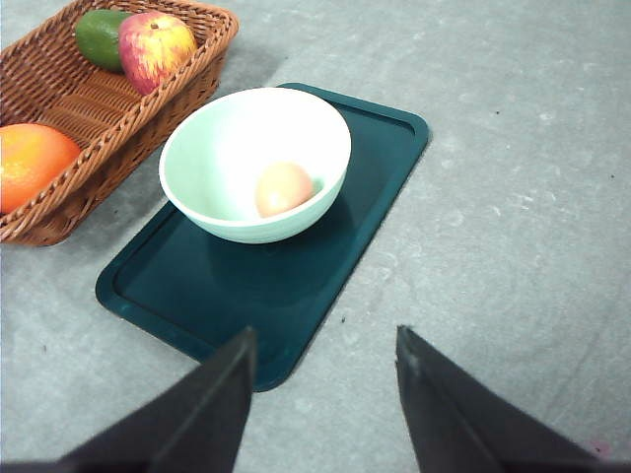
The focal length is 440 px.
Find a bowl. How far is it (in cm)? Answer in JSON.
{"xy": [215, 155], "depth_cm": 34.9}
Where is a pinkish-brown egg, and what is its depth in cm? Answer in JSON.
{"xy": [283, 186], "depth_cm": 32.9}
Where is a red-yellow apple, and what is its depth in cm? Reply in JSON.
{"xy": [156, 41], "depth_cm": 38.4}
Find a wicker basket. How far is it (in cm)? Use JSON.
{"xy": [51, 88], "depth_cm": 44.7}
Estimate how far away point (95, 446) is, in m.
0.07
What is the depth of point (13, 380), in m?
0.30
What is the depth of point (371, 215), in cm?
33.9
